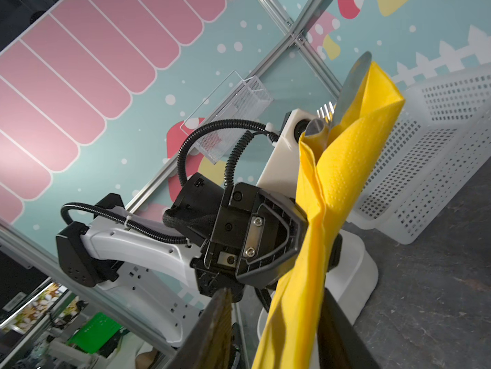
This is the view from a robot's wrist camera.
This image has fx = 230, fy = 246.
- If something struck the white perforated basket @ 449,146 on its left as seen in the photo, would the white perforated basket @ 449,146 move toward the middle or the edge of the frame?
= the edge
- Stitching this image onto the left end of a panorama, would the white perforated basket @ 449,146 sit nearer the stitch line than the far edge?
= yes
